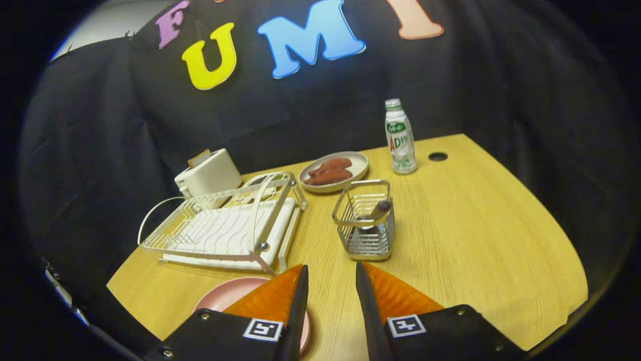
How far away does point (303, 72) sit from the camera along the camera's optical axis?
644mm

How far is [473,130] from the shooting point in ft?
1.986

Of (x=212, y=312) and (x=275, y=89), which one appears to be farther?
(x=275, y=89)

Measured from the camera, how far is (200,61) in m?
0.672

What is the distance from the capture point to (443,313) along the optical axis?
0.060 metres

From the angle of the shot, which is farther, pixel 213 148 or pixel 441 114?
pixel 213 148

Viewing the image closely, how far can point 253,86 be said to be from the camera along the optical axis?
70.3 centimetres

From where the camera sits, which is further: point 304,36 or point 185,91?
point 185,91

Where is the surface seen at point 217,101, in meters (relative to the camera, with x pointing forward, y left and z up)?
(0.754, 0.429, 0.371)

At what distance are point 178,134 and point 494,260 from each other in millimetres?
1201

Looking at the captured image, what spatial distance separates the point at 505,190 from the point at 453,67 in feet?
1.656

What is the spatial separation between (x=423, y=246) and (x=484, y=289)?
0.128 metres

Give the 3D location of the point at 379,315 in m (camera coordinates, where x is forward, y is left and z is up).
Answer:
(0.074, -0.025, -0.069)

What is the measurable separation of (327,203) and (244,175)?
1.729 feet

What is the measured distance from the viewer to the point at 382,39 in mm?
522

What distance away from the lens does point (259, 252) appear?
0.950ft

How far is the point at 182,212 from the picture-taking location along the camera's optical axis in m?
0.606

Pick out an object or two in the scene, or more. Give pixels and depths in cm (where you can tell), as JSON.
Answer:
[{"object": "wire basket", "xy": [364, 223]}, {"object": "small white bottle", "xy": [400, 136], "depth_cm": 44.8}, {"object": "white toaster", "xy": [208, 172], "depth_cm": 61.4}, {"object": "pink plate", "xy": [221, 295], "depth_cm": 26.9}, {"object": "white dish rack", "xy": [221, 226], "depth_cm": 50.0}, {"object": "pale plate", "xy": [358, 167]}]
